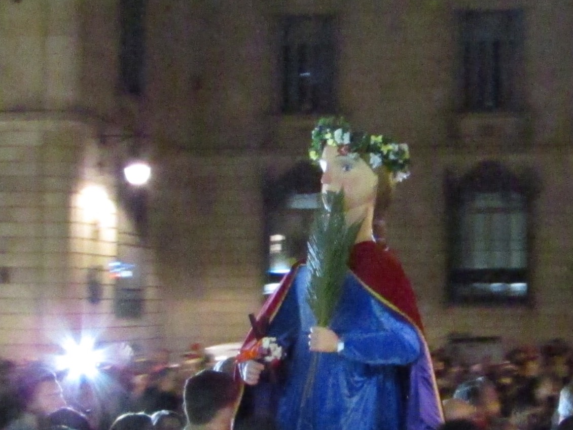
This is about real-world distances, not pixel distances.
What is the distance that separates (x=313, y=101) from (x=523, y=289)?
5553 millimetres

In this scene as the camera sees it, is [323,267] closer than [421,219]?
Yes

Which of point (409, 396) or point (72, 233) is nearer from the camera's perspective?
point (409, 396)

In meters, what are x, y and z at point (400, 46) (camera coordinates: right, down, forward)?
(2.23, -3.31, 24.81)

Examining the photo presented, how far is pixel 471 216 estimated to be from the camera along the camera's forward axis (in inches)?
961

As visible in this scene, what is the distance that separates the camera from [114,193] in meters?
22.4

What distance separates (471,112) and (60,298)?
892cm

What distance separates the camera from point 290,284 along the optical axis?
7.34m

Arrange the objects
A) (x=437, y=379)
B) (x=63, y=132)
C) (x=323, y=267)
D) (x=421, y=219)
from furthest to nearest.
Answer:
(x=421, y=219), (x=63, y=132), (x=437, y=379), (x=323, y=267)

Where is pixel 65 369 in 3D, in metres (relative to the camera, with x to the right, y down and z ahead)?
(-2.29, 1.60, 13.13)

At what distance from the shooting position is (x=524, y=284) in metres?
24.3

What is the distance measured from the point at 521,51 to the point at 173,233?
302 inches

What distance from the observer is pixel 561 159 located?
24058 mm

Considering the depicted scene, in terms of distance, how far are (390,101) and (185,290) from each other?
555 centimetres

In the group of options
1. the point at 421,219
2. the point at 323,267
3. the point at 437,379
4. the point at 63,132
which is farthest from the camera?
the point at 421,219

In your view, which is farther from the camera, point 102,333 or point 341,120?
point 102,333

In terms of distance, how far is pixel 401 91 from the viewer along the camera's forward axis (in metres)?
24.8

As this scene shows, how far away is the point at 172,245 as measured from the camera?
25.0 metres

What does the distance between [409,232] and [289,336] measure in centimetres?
1730

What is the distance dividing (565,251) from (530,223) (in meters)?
0.86

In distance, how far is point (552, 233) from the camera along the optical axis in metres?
24.1

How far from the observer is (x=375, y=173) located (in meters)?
7.36

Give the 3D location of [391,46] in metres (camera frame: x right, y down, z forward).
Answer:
(2.06, -3.30, 24.83)
